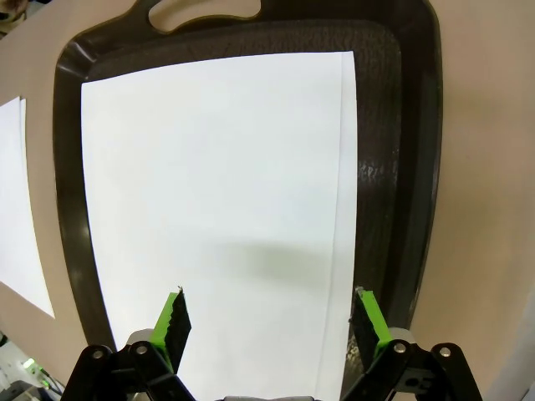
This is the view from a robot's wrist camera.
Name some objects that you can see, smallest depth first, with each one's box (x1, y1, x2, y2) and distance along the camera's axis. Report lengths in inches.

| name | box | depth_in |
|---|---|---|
| dark brown tray | [54, 0, 441, 349] | 5.6 |
| white paper sheet | [82, 53, 357, 400] | 7.7 |
| white paper sheet | [0, 98, 54, 317] | 13.2 |

